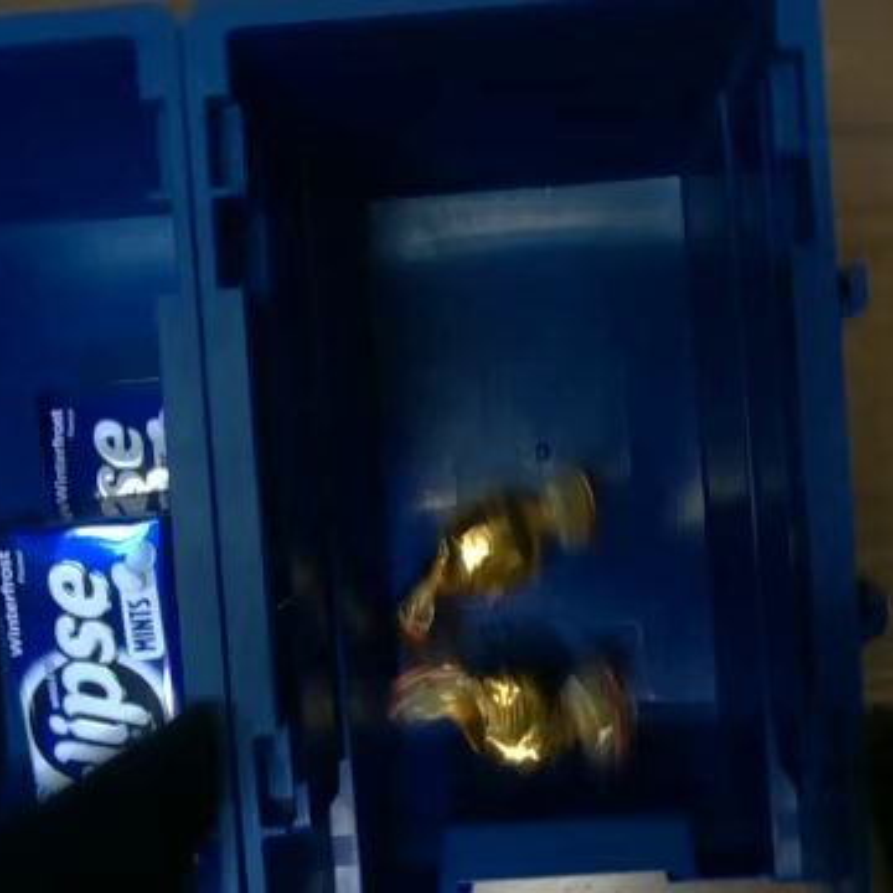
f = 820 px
Is the gold-wrapped candy at 497,532 further left than the gripper is? Return JSON.

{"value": true}

Gripper needs to go left or right to reach the dark blue mint pack at 85,571? Return JSON.

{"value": "left"}

How far back from the lens is the dark blue mint pack at 85,571, in mm? Return JSON.

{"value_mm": 155}

How far in front of the tool tip does the gold-wrapped candy at 497,532 sit along the gripper's pointing direction, ignoring sideways offset, in mm? Return JSON.

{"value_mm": 91}

